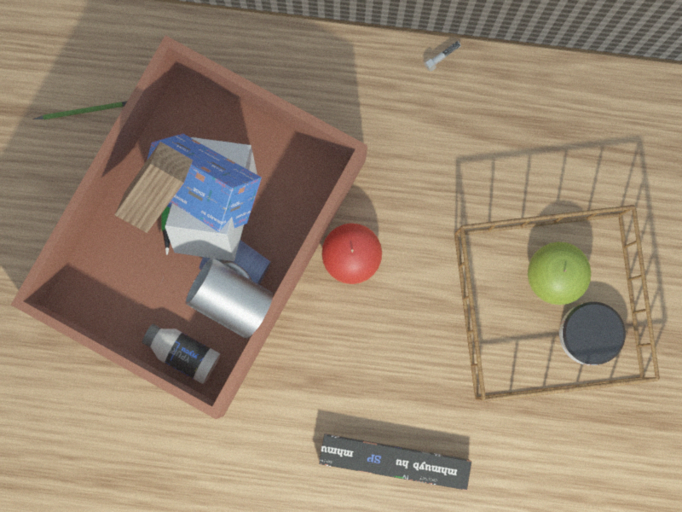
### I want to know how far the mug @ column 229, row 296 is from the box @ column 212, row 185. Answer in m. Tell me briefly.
They're about 0.14m apart.

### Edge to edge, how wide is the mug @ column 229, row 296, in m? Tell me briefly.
Just about 0.07m.

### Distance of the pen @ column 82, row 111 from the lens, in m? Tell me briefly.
The camera is 1.83m from the pen @ column 82, row 111.

